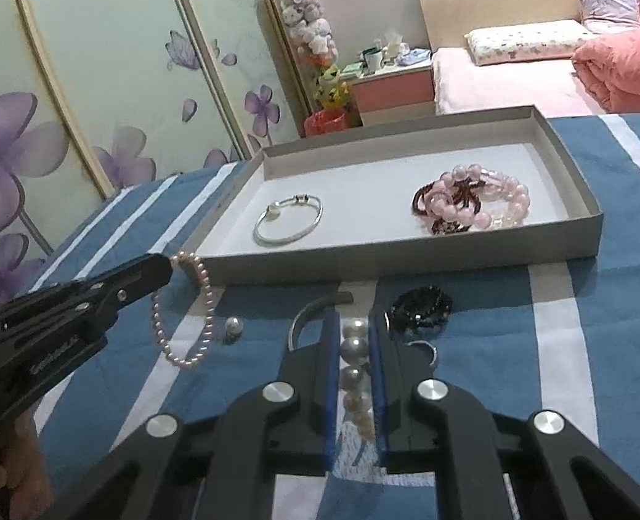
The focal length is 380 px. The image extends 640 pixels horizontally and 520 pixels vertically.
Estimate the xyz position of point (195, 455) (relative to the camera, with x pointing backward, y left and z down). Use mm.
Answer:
(-68, 26, 41)

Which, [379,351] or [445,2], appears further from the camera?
[445,2]

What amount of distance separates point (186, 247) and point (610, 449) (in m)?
0.332

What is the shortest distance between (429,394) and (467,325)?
0.143 meters

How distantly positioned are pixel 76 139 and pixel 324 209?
0.897m

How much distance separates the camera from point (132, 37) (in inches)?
42.08

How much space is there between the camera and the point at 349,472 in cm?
16.4

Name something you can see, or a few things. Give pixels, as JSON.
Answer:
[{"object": "white pearl bracelet", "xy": [354, 351]}]

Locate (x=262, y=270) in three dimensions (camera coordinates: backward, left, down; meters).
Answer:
(-0.280, 0.043, 0.008)

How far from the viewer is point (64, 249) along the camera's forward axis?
0.534 m

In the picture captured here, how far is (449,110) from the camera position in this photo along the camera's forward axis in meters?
1.199

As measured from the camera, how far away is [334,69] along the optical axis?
197.9 centimetres

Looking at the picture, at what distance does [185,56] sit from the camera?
1336 millimetres

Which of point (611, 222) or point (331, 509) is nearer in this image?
point (331, 509)

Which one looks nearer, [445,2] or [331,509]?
[331,509]

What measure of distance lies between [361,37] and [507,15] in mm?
868

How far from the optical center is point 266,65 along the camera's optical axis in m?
1.899

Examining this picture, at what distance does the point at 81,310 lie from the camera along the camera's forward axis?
0.127 metres
